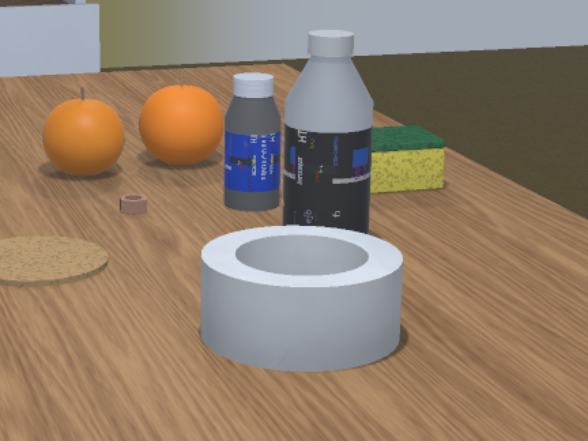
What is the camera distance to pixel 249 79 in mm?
1072

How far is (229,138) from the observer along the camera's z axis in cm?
108.4

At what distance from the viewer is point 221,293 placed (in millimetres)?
805

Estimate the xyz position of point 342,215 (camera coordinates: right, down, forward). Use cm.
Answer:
(3.2, -0.3, 96.9)

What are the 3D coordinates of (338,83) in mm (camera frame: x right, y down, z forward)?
(29, -89, 952)

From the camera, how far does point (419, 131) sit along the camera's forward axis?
1.18 meters

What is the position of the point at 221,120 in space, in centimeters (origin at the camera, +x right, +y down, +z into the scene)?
(-6.0, -8.2, 120.7)

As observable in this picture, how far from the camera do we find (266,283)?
786mm

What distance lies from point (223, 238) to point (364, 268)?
94mm

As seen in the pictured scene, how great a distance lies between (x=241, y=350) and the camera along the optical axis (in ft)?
2.63

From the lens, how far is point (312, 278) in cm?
79.7

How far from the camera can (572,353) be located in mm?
832

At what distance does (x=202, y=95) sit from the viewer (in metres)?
1.20
